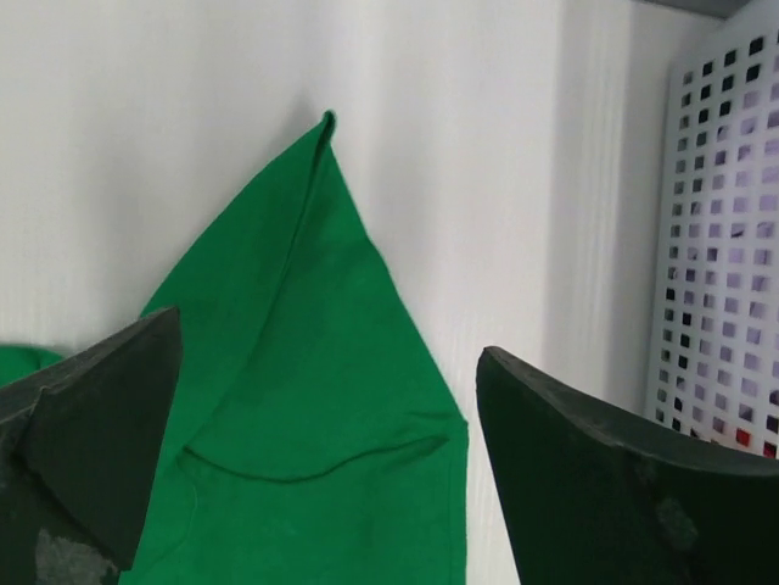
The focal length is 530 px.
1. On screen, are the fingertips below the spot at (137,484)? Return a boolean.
false
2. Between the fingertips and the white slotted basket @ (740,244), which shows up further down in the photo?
the fingertips
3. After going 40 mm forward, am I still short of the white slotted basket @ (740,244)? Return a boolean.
true
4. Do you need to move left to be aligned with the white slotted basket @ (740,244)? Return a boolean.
false
